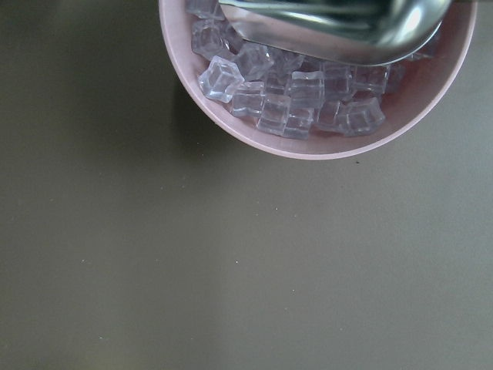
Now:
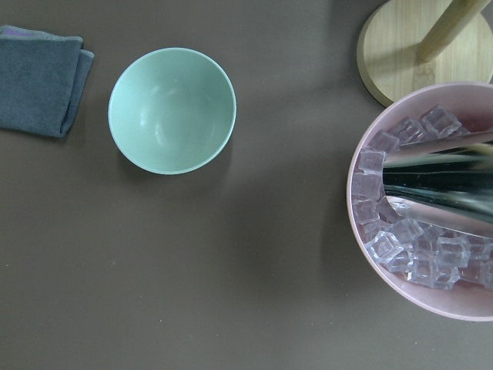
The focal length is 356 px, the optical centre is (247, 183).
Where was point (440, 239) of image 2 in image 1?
[294, 74]
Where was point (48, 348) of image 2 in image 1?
out of view
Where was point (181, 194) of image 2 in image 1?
[1, 29]
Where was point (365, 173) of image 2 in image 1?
out of view
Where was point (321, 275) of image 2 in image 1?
[174, 132]
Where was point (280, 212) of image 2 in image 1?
[125, 54]
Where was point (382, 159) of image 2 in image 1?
out of view
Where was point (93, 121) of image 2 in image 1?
out of view
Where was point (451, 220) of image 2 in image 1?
[299, 38]
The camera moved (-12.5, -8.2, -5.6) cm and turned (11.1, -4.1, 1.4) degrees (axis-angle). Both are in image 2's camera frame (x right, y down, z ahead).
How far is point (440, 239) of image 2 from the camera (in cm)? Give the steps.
Same point in image 1: (294, 74)
Lens distortion: small
Corrected for the turn = (294, 74) rotated by (-11.1, 4.1, -1.4) degrees = (316, 144)
Shift in x = 316 - 440 = -124 px
Pixels from centre = 316 - 247 = 69 px
Depth = (focal length · move right - pixels from centre · move ahead) / shift = (356 · (-12.5) - 69 · (-5.6)) / (-124) = (-4450 - (-386.4)) / (-124) = -4063.6 / (-124) = 32.8 cm
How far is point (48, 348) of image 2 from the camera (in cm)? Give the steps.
Same point in image 1: out of view, so can't triangulate
Depth ≈ 40.7 cm
